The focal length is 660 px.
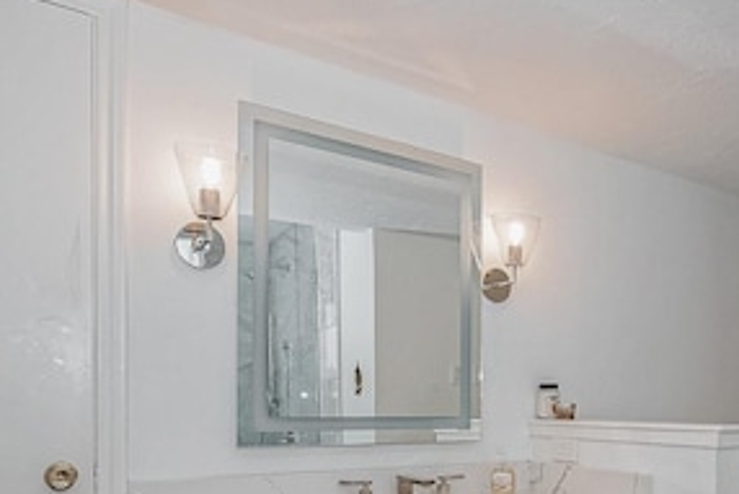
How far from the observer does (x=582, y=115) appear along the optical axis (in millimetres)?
2542

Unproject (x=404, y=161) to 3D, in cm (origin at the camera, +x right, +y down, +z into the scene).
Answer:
(15, -28, 243)

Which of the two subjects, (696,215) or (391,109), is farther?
(696,215)

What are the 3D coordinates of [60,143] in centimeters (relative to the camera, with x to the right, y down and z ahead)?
(-77, -24, 203)

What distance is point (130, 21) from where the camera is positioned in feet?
7.11

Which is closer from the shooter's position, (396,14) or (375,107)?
(396,14)

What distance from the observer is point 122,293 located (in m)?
2.00

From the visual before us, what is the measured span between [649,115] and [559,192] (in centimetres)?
47

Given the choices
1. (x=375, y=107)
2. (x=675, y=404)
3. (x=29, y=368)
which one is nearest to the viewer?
(x=29, y=368)

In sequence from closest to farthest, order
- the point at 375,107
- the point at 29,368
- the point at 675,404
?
the point at 29,368, the point at 375,107, the point at 675,404

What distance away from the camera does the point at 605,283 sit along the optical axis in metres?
2.79

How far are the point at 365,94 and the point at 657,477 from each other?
63.2 inches

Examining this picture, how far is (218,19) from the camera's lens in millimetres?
2203

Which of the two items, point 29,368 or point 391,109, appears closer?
point 29,368

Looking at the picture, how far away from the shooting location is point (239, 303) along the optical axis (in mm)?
2112

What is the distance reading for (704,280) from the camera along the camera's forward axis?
307cm

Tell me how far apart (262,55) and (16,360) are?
1120 millimetres

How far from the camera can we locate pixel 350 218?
7.58ft

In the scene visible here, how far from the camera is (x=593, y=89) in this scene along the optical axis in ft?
7.64

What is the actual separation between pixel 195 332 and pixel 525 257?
1.19 m

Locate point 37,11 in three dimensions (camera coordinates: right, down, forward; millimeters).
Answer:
(-808, -575, 2066)

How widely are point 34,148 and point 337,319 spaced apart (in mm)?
900

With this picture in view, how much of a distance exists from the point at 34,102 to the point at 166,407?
854mm
